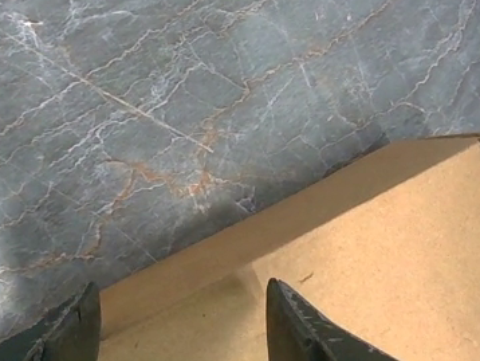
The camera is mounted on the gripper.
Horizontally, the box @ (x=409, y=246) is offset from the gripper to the right.
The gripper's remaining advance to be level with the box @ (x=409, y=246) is 2.2 cm.
